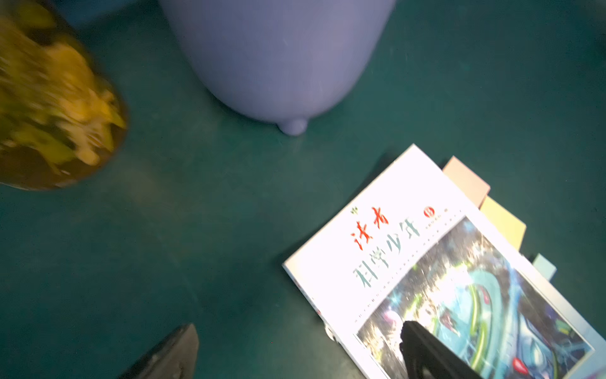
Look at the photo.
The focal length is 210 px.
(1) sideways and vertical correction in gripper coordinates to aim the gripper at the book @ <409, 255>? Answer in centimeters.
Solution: 10.6 centimeters right, then 5.4 centimeters down
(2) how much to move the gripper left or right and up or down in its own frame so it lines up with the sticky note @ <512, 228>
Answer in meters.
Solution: 0.227 meters right, then 0.043 meters down
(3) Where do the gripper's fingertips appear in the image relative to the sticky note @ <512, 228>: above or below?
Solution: Below
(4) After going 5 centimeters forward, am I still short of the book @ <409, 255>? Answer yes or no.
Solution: Yes
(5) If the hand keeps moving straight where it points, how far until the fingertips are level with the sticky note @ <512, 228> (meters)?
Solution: 0.125 meters
